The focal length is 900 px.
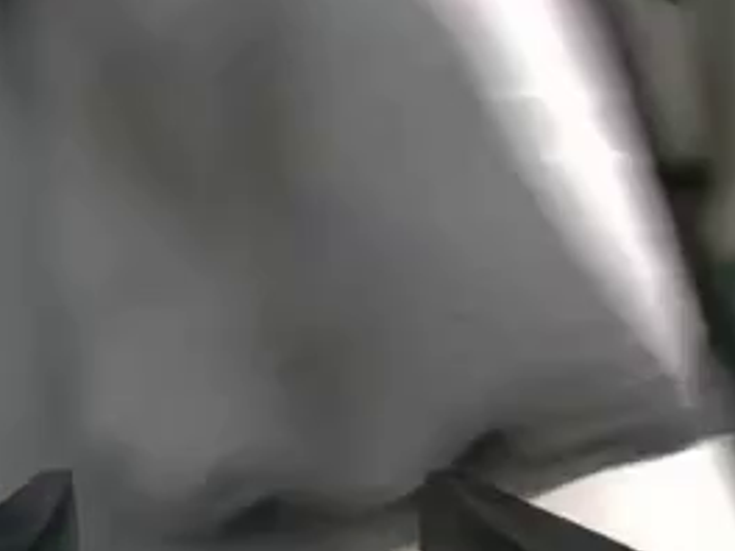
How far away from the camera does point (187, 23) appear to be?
0.158 m

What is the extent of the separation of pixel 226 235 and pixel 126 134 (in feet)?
0.084

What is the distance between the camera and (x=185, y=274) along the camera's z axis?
0.147 m

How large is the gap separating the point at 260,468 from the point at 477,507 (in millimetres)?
49

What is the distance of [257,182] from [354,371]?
0.036 m

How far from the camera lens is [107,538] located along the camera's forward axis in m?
0.128

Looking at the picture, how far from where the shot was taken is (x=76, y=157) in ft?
0.495

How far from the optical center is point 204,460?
0.133 m

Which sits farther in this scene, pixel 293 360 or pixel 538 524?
pixel 293 360

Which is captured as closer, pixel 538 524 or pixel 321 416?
pixel 538 524

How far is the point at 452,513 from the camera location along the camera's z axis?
10.0 centimetres

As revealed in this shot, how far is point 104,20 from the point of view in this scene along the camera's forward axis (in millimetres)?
159

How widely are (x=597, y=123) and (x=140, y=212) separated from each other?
0.099 metres

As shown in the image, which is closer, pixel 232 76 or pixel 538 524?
pixel 538 524

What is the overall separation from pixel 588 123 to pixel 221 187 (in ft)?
0.273

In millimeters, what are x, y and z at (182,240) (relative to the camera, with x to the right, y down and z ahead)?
(-31, -6, 149)

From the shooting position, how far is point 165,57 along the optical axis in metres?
0.158

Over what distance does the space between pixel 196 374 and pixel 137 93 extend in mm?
52

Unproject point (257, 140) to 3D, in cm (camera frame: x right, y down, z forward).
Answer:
(-1.9, -2.3, 15.5)

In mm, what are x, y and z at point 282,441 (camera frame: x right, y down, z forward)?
(-13, 25, 138)

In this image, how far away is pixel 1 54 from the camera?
0.154 metres
